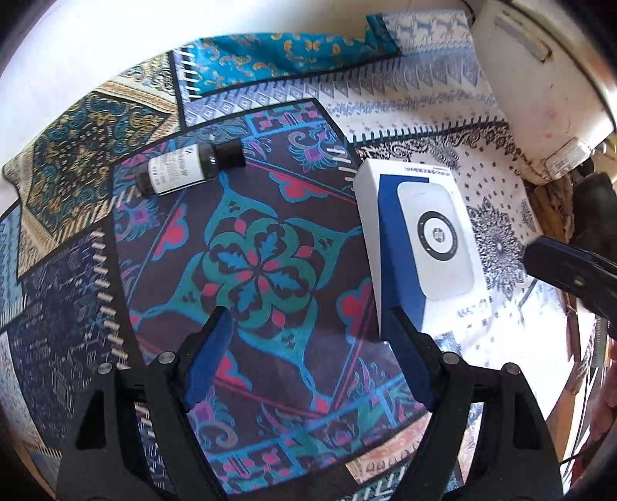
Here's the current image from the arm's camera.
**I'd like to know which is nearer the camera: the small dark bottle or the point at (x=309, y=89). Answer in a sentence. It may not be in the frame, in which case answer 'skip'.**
The small dark bottle is closer to the camera.

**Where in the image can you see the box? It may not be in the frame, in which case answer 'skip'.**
(x=420, y=246)

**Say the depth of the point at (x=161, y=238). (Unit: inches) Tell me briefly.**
5in or so.

